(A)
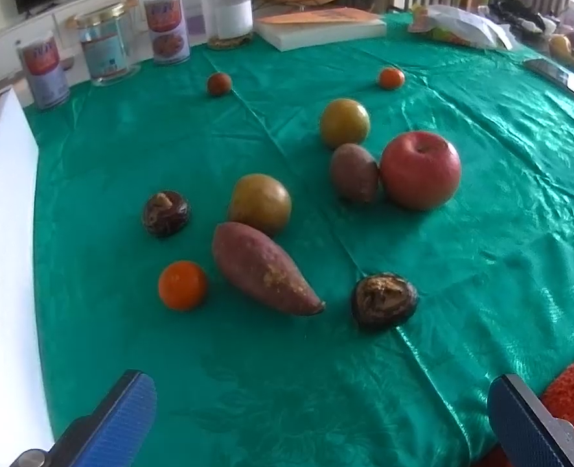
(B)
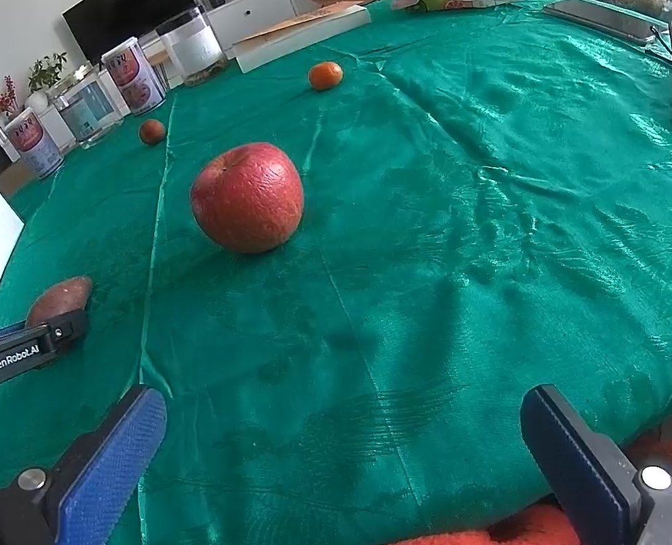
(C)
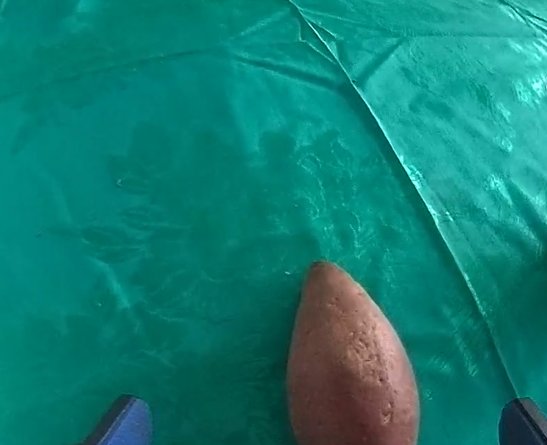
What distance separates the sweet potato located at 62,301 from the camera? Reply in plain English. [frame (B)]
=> The sweet potato located at 62,301 lies at roughly 248 mm from the camera.
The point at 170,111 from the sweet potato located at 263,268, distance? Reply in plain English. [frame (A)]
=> Measured in 3D, the distance from the point at 170,111 to the sweet potato located at 263,268 is 319 mm.
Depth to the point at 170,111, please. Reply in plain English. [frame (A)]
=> Measured from the camera, the point at 170,111 is 480 mm away.
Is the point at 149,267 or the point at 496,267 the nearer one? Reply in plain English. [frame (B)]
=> Between the point at 149,267 and the point at 496,267, the one that comes first in depth is the point at 496,267.
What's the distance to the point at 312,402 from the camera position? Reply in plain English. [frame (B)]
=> The distance from the camera to the point at 312,402 is 178 mm.
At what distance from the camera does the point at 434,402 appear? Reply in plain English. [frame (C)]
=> Measured from the camera, the point at 434,402 is 137 mm away.
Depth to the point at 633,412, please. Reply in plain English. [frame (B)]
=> The camera sees the point at 633,412 at a depth of 131 mm.
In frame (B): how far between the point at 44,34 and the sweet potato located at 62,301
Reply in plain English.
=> The segment joining the point at 44,34 and the sweet potato located at 62,301 has a length of 3153 mm.
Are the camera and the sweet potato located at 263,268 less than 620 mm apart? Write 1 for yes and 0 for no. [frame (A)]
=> 1
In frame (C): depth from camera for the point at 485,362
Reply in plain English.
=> The distance from the camera to the point at 485,362 is 147 mm.
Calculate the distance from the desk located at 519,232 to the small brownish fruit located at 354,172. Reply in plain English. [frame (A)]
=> The actual distance between the desk located at 519,232 and the small brownish fruit located at 354,172 is close to 153 mm.
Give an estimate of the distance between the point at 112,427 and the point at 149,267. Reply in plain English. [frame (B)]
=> The point at 149,267 lies at a distance from the point at 112,427 of about 221 mm.
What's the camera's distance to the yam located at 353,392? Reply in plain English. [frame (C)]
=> The distance between the camera and the yam located at 353,392 comes out to 102 mm.
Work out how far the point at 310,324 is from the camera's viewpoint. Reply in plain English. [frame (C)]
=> The range from the camera to the point at 310,324 is 122 mm.
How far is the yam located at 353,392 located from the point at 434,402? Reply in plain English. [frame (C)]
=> Straight-line distance, the yam located at 353,392 to the point at 434,402: 55 mm.
